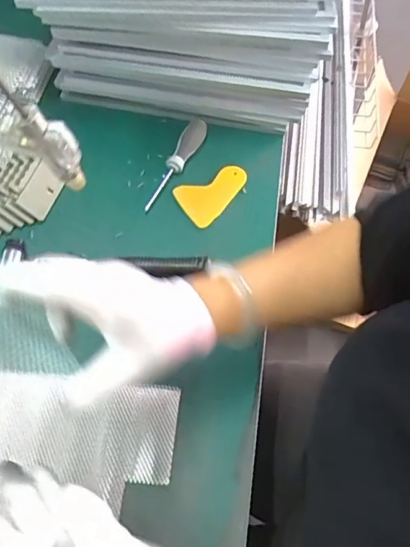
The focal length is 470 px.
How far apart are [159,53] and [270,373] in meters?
0.461

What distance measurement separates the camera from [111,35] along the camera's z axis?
0.560 m

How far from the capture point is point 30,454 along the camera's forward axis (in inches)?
18.48

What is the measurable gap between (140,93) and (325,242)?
0.373 metres

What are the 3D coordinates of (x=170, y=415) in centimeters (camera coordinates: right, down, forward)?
(-3.4, 14.2, 47.9)

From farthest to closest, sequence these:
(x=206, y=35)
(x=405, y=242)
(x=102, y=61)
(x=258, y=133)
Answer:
(x=258, y=133) → (x=102, y=61) → (x=206, y=35) → (x=405, y=242)

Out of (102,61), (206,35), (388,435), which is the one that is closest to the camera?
(388,435)

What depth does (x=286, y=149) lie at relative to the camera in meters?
0.681

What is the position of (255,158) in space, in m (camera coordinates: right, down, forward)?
(0.077, -0.174, 0.700)

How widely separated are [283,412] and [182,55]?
0.503m

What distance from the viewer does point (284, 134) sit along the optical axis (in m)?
0.658

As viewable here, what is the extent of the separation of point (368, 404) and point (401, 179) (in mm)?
1113

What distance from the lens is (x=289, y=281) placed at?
1.414 feet

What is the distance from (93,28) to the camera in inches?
21.83

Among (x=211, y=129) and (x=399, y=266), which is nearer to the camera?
(x=399, y=266)

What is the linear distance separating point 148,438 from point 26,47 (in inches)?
22.51

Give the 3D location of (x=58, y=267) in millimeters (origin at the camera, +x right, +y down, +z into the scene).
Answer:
(-167, -7, 536)

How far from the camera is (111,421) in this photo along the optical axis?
1.542 feet

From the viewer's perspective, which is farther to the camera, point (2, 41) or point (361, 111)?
point (361, 111)

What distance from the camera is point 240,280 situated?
41.7 cm

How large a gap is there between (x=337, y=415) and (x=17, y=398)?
330mm

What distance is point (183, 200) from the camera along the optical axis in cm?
61.0
